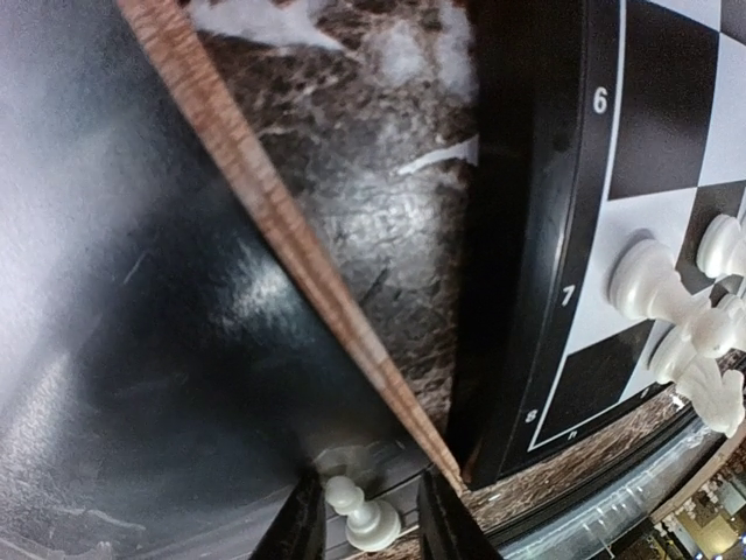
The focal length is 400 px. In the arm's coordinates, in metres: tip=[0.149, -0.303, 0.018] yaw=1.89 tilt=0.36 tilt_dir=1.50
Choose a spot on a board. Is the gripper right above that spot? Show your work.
Board: at (646, 162)
Going straight down, the gripper lands at: (368, 483)
Error right in the image ≈ 0.044 m
Error up in the image ≈ 0.083 m
Image right, in the arm's axes = (cos(yaw), sin(yaw)) = (cos(1.89), sin(1.89)) = (-0.314, 0.949)
Image up, in the arm's axes = (-sin(yaw), cos(yaw)) = (-0.949, -0.314)
Move = error right × image right + error up × image up = 0.044 × (-0.314, 0.949) + 0.083 × (-0.949, -0.314) = (-0.093, 0.016) m
Target = tip + move = (0.149, -0.303) + (-0.093, 0.016) = (0.056, -0.287) m
Distance to move = √((-0.093)² + 0.016²) = 0.094 m
Lined up (within 0.02 m)? 0.094 ≥ 0.02, so no
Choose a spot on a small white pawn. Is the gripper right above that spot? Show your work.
Small white pawn: at (374, 524)
Going straight down, the gripper lands at: (368, 483)
Error right in the image ≈ 0.001 m
Error up in the image ≈ -0.020 m
Image right, in the arm's axes = (cos(yaw), sin(yaw)) = (cos(1.89), sin(1.89)) = (-0.314, 0.949)
Image up, in the arm's axes = (-sin(yaw), cos(yaw)) = (-0.949, -0.314)
Move = error right × image right + error up × image up = 0.001 × (-0.314, 0.949) + (-0.020) × (-0.949, -0.314) = (0.019, 0.007) m
Target = tip + move = (0.149, -0.303) + (0.019, 0.007) = (0.168, -0.296) m
Distance to move = √(0.019² + 0.007²) = 0.02025 m
Lined up (within 0.02 m)? 0.02025 ≥ 0.02, so no
